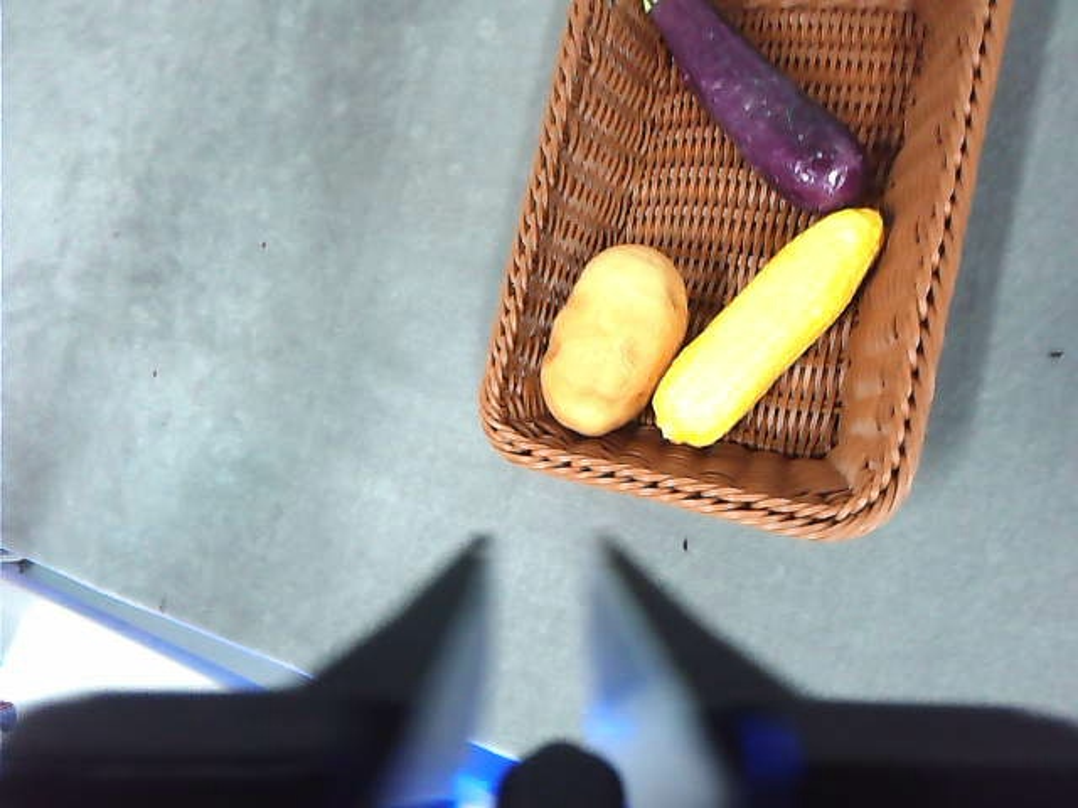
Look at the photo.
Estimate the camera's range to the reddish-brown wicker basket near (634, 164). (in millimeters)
around 409 mm

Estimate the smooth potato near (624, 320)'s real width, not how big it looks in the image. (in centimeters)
around 5.4 cm

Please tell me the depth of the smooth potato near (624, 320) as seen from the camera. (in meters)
around 0.340 m

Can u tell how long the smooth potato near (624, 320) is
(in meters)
around 0.091 m

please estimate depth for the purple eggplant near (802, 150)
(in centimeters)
around 33.8 cm

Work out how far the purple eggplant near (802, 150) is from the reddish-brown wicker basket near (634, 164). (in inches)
around 3.9 in

